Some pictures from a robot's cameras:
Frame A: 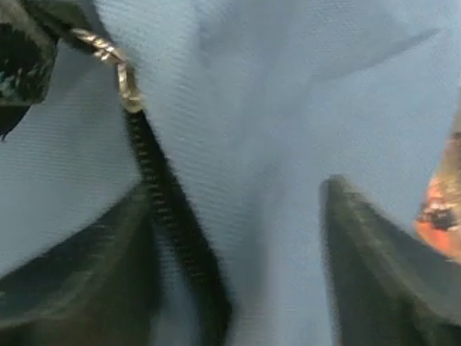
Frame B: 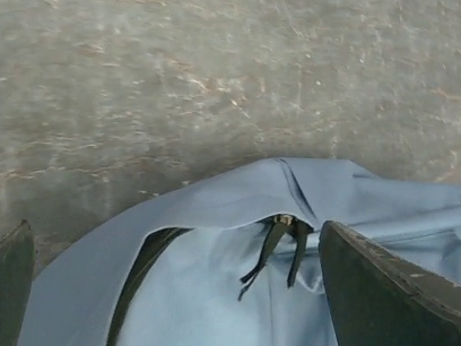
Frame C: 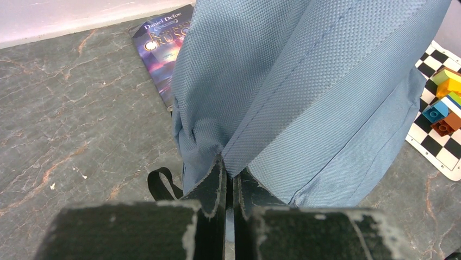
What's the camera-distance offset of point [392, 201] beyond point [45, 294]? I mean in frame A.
10.5 cm
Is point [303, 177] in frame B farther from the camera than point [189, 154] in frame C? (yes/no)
yes
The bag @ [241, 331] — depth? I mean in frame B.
30.1 cm
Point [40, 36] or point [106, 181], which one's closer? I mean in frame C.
point [106, 181]
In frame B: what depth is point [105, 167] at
33.0 cm
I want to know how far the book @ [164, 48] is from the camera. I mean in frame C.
47.9 cm
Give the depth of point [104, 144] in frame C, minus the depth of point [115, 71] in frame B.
7.3 cm
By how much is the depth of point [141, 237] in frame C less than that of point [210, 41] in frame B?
35.3 cm
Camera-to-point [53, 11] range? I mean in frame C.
47.8 cm
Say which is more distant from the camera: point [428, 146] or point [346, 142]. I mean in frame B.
point [428, 146]
